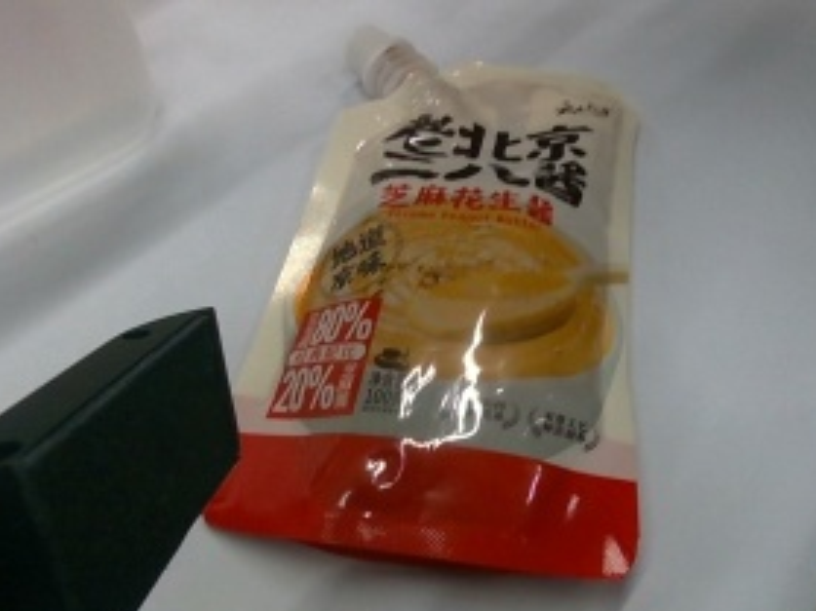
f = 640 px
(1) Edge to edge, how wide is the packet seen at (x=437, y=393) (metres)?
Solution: about 0.089 metres
